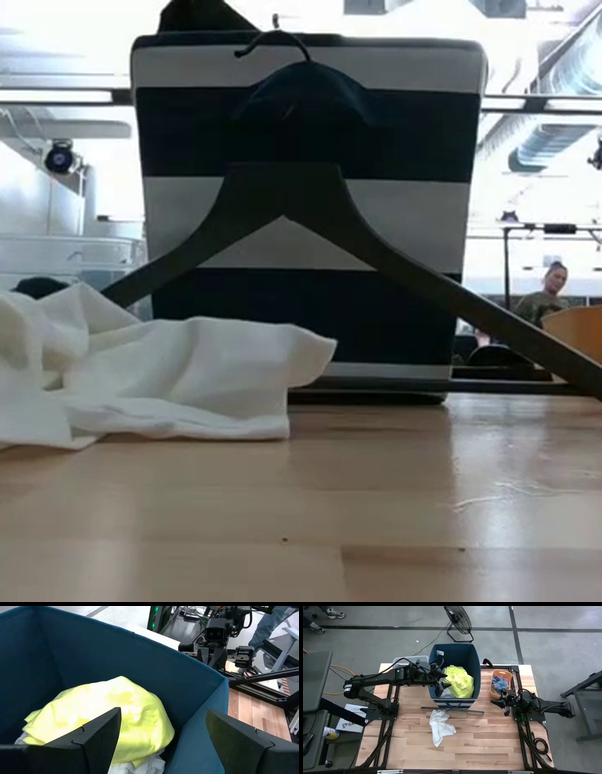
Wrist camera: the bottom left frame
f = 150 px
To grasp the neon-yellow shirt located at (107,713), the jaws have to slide left.
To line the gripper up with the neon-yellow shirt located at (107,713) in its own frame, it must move 0.009 m up.
